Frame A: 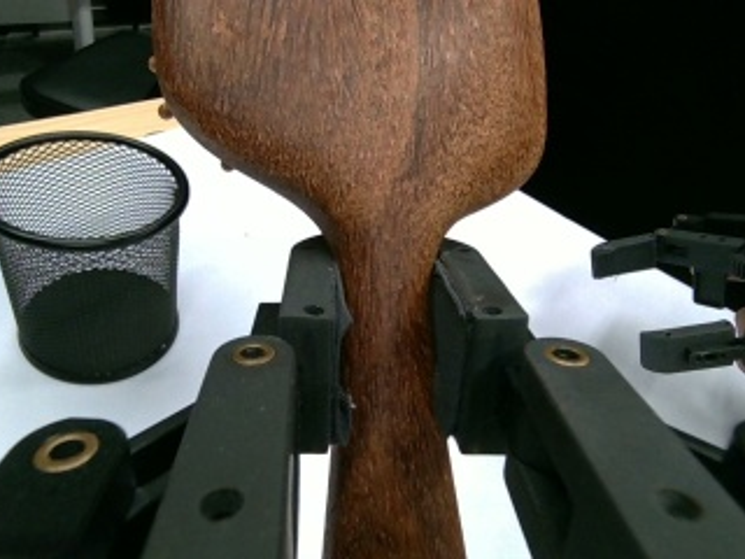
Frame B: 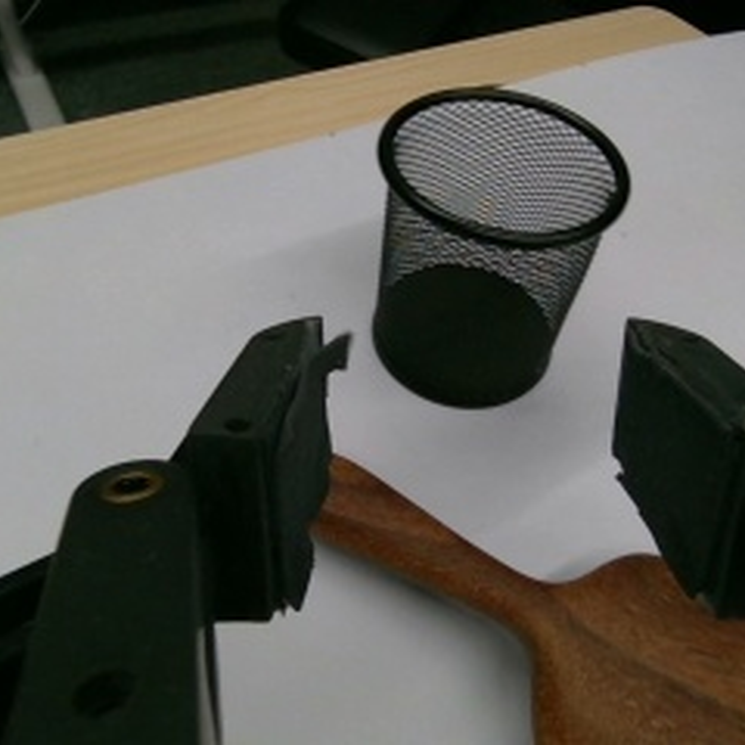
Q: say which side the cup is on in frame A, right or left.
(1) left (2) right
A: (1) left
